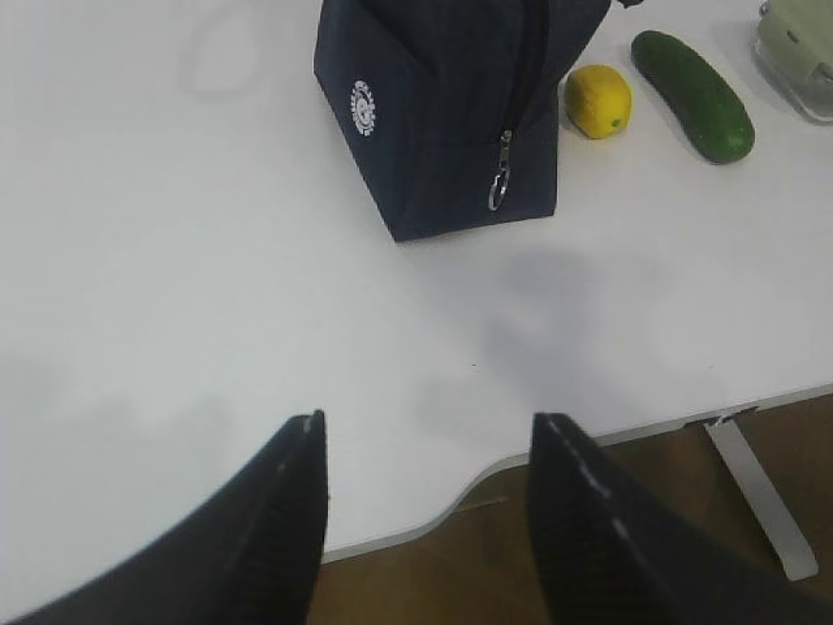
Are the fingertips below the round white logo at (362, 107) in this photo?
Yes.
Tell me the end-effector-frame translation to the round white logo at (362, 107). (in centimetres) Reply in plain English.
3.8 cm left, 3.6 cm up and 31.4 cm forward in the hand's frame.
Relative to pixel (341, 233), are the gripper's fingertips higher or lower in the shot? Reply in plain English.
The gripper's fingertips are lower in the shot.
